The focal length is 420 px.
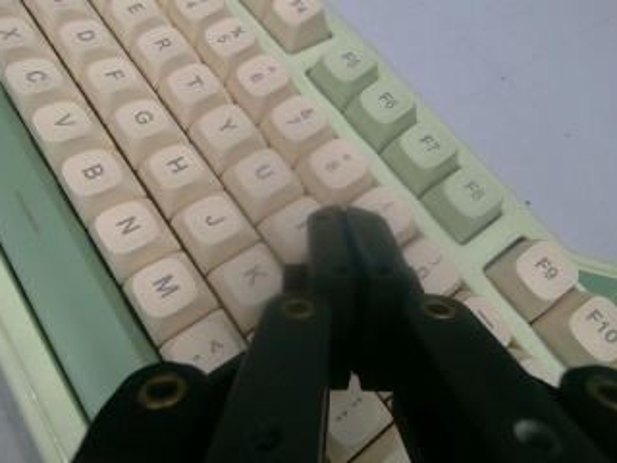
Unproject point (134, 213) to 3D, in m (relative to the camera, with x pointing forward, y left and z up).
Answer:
(0.106, 0.044, 0.005)

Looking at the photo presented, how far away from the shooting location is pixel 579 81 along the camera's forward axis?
0.708 ft

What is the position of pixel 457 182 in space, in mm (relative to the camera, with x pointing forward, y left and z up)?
(120, -43, 14)

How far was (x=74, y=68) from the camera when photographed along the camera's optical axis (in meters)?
0.13

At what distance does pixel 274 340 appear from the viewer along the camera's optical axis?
64mm

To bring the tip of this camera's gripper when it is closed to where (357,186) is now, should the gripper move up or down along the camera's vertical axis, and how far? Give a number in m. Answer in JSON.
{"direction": "up", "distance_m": 0.019}

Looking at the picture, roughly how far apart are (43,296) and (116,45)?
82 millimetres

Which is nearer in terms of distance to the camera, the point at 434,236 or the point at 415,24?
the point at 434,236

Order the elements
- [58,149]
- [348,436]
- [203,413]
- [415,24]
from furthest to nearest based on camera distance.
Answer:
[415,24] > [58,149] > [348,436] > [203,413]

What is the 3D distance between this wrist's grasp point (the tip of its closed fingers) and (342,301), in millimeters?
36

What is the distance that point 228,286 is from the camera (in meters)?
0.10

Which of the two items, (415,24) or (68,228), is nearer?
(68,228)

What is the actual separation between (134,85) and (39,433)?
9.3 cm

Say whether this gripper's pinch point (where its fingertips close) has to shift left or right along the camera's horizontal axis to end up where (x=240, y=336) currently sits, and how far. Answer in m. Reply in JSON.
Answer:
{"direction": "left", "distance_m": 0.025}

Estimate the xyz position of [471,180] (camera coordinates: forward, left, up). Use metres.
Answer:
(0.120, -0.047, 0.015)

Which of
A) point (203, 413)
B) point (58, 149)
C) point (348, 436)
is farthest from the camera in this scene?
point (58, 149)

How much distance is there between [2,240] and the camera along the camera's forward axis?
0.10 m

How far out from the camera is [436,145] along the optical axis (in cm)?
12.3

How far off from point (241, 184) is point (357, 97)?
46mm

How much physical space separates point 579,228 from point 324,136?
0.393ft

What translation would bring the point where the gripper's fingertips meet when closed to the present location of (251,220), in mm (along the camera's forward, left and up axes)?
(2, 24, 9)

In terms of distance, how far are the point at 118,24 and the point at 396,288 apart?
125 mm

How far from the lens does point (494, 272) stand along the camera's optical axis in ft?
0.38

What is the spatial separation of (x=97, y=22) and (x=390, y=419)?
143mm

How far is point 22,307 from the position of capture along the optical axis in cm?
9.9

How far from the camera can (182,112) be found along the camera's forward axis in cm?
12.4

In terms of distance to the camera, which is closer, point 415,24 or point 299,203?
point 299,203
